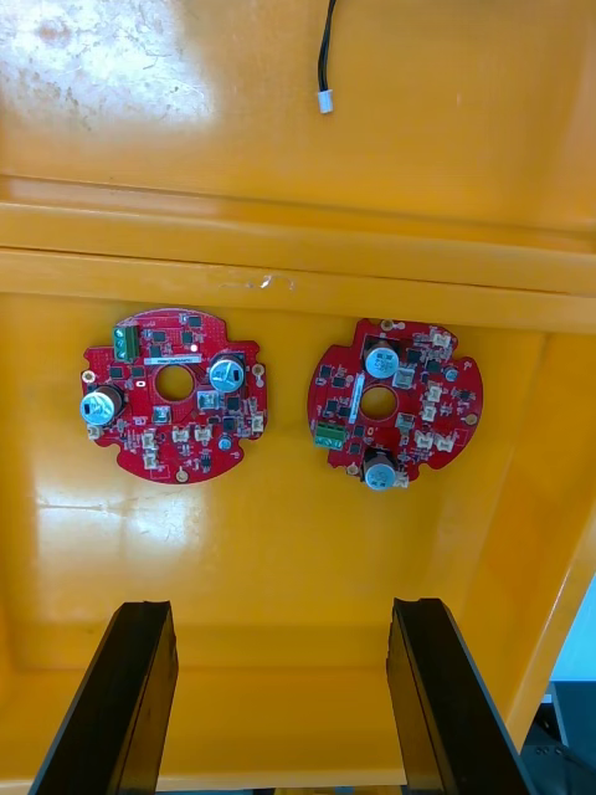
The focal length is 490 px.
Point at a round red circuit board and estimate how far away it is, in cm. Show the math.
Pixel: (437, 404)
Endpoints: (327, 462), (457, 343)
Apparent size = √((457 − 327)² + (462 − 343)²) = 176 px
Real size ≈ 9.3 cm
Distance = focal length × real size ÷ apparent size = 490 × 9.3 ÷ 176 = 25.9 cm
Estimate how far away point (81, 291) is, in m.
0.17
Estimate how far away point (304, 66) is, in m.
0.20
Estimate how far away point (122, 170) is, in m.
0.21
